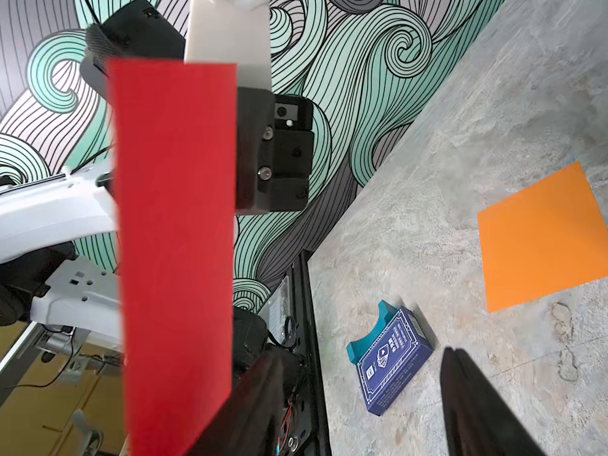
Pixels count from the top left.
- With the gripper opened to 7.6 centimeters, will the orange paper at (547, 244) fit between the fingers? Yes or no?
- no
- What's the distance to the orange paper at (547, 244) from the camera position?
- 303 millimeters
